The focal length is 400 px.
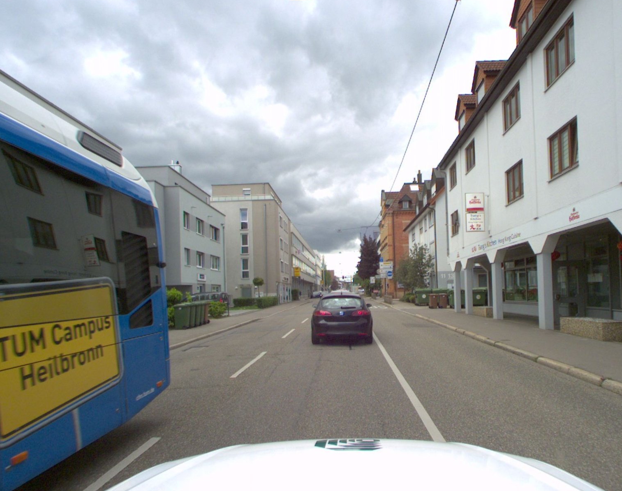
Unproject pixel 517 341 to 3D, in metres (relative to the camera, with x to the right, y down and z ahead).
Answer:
(5.37, 2.45, 9.75)

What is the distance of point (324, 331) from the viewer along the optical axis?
10.3m

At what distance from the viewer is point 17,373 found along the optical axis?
9.17 ft

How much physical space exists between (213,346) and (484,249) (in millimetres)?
12590

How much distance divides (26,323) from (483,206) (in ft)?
56.3

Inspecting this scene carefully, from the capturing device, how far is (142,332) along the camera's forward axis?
4499 mm

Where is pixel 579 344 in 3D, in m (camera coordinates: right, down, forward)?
(6.32, 2.29, 8.71)

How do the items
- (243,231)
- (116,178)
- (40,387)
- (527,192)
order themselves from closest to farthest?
(40,387), (116,178), (527,192), (243,231)

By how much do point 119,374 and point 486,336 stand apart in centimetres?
1011

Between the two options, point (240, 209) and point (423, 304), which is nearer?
point (423, 304)

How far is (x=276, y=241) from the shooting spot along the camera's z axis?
46597 mm

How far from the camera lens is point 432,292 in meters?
32.0

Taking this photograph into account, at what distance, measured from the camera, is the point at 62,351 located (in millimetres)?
3243

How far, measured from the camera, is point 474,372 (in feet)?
22.0

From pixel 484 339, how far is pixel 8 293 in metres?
10.8

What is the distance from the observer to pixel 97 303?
3779 mm

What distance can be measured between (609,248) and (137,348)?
1417 centimetres

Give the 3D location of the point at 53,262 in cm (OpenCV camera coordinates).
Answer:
(-230, 17, 379)

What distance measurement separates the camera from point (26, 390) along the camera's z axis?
285cm

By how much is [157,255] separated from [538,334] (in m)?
10.4

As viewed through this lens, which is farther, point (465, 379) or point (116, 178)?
point (465, 379)

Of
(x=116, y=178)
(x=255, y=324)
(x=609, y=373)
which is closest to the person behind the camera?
(x=116, y=178)

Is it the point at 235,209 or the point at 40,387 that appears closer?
the point at 40,387
